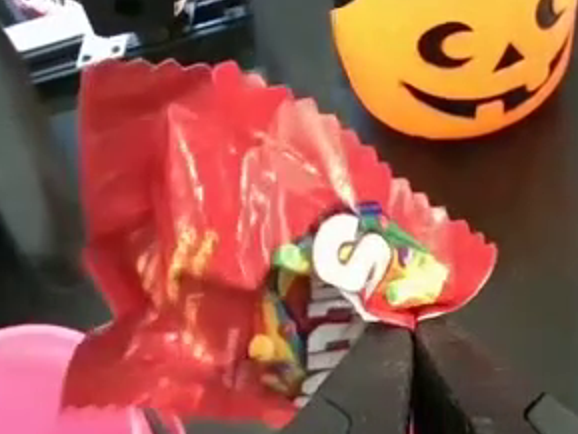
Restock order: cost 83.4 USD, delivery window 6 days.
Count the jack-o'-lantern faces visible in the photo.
Just one
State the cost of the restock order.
The restock order costs 83.4 USD.
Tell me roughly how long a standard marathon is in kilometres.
A standard marathon is about 42.2 kilometres long.
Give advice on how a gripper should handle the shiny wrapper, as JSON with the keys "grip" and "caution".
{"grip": "pinch gently by an edge", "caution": "avoid squeezing hard or tearing the thin wrapper"}
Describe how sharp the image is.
The image is somewhat soft and blurry, with little fine detail.
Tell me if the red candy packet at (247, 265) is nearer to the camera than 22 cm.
yes
